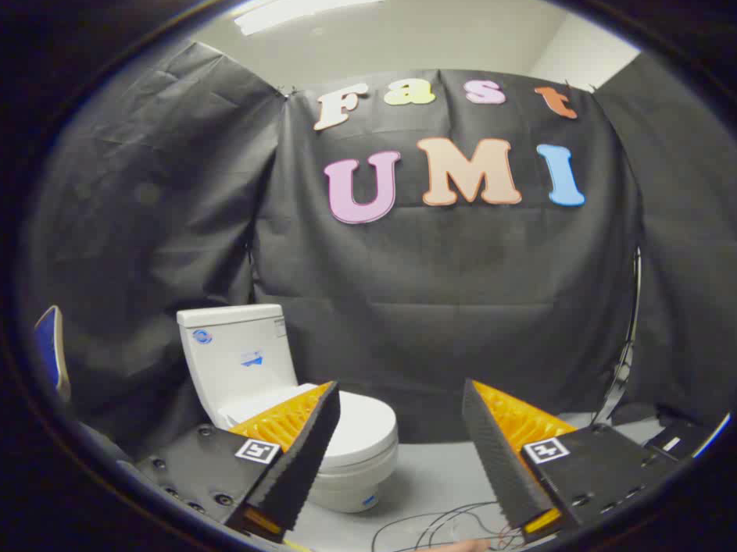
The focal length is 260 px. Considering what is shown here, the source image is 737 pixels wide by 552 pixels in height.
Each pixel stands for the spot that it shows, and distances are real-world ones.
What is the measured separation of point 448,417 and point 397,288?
0.582m

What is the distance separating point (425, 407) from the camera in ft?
2.629

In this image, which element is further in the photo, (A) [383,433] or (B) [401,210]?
(B) [401,210]

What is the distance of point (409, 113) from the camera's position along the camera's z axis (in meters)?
0.819

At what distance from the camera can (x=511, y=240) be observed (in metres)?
0.709

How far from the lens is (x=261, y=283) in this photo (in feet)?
3.358

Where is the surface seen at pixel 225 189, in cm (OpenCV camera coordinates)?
(-59.4, -40.1, 86.8)

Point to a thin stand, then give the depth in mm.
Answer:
(626,340), 549 mm

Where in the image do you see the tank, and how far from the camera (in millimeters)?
(235, 355), 631 millimeters

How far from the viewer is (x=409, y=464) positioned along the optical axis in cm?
65.7

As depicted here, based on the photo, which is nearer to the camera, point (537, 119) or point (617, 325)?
point (617, 325)

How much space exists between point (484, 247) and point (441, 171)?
33.2 centimetres

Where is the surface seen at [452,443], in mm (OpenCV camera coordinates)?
(297, 756, 761)

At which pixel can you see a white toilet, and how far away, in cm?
[270,386], 71.4 cm

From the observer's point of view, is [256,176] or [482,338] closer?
[482,338]

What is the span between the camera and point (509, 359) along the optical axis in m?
0.702

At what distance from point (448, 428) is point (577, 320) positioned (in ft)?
2.151

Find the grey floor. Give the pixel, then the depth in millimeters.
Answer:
[434,472], 581 millimeters

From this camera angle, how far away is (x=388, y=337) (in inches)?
33.41

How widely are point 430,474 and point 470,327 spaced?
607 mm

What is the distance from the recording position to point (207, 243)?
2.706ft
